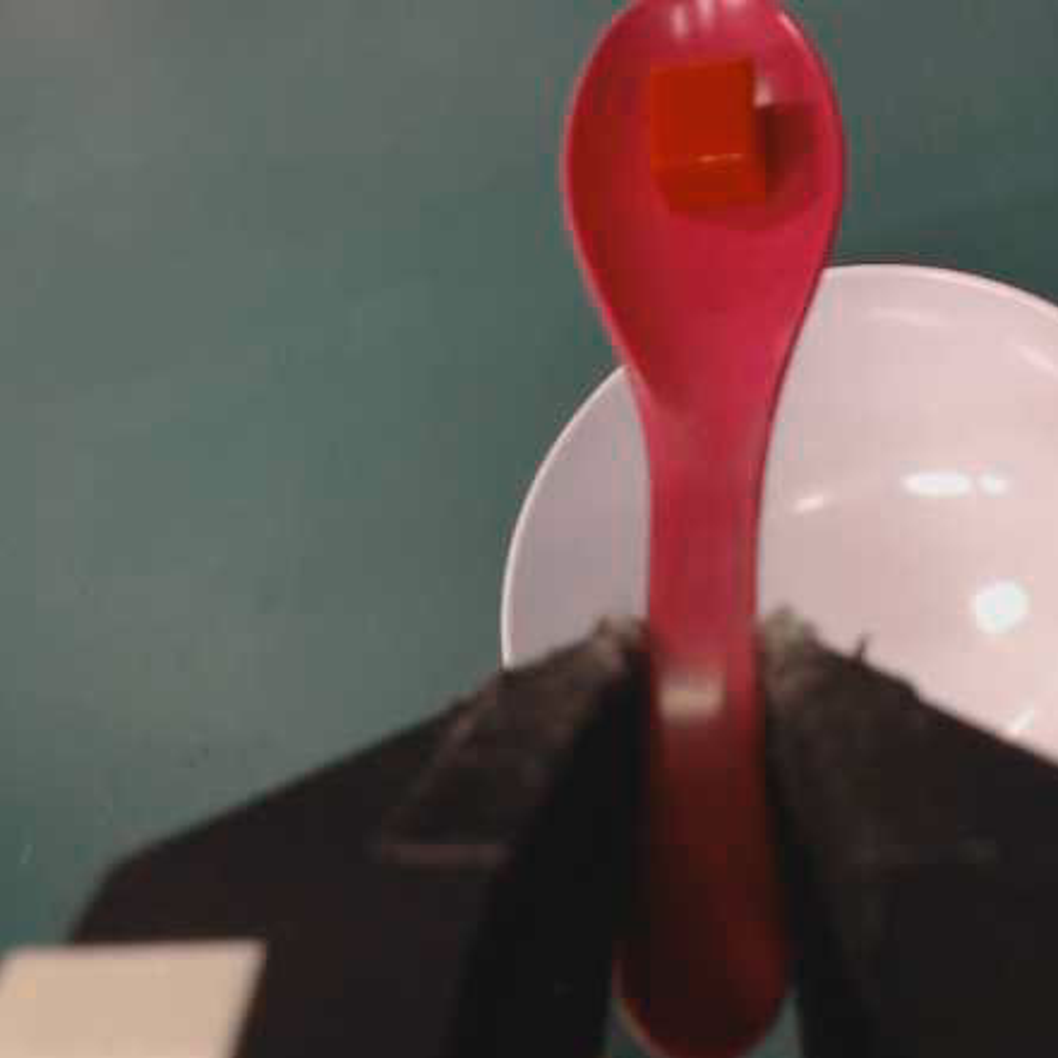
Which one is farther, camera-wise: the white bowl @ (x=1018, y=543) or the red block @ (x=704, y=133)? The white bowl.
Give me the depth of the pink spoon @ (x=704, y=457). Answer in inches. 6.4 inches.
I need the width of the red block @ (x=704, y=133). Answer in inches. 0.5 inches.
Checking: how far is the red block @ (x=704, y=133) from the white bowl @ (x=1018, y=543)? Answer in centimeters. 21.6 centimeters.
